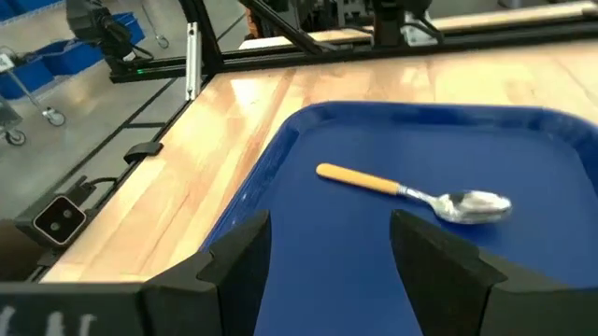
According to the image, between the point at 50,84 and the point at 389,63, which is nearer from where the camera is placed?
the point at 389,63

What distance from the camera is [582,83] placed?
0.399 m

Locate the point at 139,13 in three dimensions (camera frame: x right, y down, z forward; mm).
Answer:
(-1954, -1913, 3667)

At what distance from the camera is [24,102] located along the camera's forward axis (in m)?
2.759

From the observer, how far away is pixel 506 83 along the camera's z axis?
1.417 feet

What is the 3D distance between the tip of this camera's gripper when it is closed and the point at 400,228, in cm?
2.5

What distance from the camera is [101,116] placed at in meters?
2.769

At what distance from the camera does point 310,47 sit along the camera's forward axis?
1.880 ft

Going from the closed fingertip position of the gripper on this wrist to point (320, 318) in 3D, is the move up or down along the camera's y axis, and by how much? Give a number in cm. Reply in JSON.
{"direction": "down", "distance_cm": 9.6}

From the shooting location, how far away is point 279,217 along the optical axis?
31.6cm

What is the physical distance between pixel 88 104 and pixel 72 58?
46.0cm

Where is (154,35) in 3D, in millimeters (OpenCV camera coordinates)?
(-1743, -1624, 3613)

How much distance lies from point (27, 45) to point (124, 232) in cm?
375.7

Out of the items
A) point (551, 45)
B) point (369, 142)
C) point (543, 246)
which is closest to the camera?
point (543, 246)

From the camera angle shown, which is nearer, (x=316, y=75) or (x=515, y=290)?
(x=515, y=290)

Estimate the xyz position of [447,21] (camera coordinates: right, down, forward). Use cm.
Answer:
(30.4, -30.7, 61.9)

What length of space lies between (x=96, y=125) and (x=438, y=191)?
3.041 meters

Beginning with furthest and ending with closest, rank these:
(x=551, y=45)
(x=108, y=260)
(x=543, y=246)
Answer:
(x=551, y=45)
(x=108, y=260)
(x=543, y=246)

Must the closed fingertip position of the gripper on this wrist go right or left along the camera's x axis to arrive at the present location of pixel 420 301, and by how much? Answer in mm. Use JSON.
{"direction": "right", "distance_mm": 23}

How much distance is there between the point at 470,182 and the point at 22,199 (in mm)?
2608

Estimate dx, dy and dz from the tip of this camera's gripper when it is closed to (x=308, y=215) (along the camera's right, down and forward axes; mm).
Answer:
(-1, 28, 203)

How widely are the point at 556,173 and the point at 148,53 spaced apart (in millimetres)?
796

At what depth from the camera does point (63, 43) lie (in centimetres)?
296.0

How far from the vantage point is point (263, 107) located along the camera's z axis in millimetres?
499

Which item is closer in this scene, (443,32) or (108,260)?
(108,260)

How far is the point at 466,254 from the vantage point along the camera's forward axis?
7.0cm

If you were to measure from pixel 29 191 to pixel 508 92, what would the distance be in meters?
2.674
